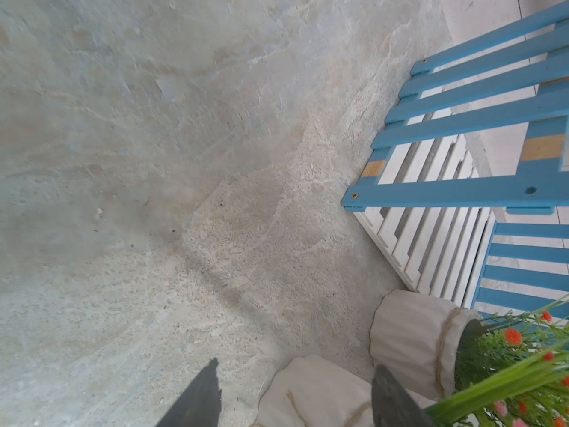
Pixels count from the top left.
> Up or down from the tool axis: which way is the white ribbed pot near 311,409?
Move down.
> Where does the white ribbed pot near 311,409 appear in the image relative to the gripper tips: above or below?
In the image, the white ribbed pot near 311,409 is below the gripper tips.
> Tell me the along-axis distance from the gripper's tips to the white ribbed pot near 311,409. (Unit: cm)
4.4 centimetres more.
